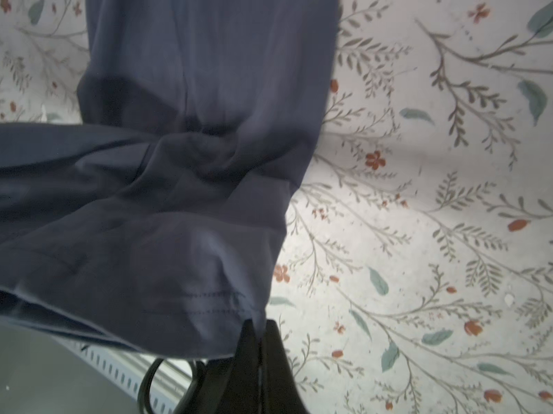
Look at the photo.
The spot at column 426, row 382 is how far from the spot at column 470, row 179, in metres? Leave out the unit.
0.164
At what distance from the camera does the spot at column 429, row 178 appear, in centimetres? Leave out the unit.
18.1
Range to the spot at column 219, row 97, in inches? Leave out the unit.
7.7
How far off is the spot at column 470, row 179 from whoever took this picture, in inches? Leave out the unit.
6.9
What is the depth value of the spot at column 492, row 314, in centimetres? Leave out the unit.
19.0
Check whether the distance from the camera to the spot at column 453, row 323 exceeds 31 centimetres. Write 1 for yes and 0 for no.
0
